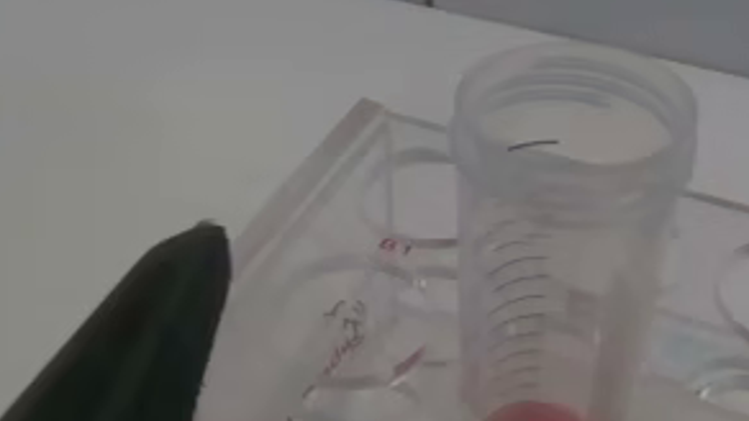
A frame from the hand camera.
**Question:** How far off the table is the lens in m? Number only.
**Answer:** 0.178

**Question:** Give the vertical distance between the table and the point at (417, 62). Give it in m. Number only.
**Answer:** 0.000

